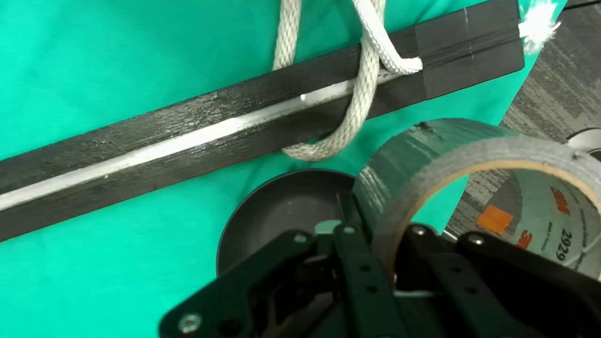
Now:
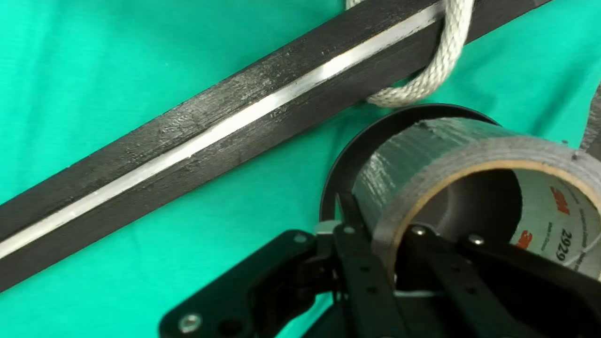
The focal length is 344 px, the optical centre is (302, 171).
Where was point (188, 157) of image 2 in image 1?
[105, 176]
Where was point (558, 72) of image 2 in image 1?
hidden
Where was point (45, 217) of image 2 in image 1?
out of view
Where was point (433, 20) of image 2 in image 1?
[344, 93]
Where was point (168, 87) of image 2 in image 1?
[95, 106]
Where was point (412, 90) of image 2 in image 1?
[319, 150]
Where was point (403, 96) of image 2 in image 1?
[310, 153]
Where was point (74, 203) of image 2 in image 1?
out of view
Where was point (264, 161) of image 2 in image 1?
[180, 188]
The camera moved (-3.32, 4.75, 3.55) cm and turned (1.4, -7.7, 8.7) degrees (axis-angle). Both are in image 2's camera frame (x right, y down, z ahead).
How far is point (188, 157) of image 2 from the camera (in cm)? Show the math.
In image 1: (105, 176)
Lens distortion: small
Corrected for the turn = (105, 176) rotated by (-1.4, 7.7, -8.7) degrees = (165, 208)
Parallax in y = 208 - 157 = 51 px
Pixels from centre = 208 - 171 = 37 px
Depth = (focal length * move down - pixels from centre * move ahead) / parallax = (344 * 4.75 - 37 * 3.55) / 51 = (1634 - 131.35) / 51 = 1502.65 / 51 = 29.5 cm
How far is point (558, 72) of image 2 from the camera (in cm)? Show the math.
In image 1: hidden, so can't triangulate
Depth: about 30.1 cm
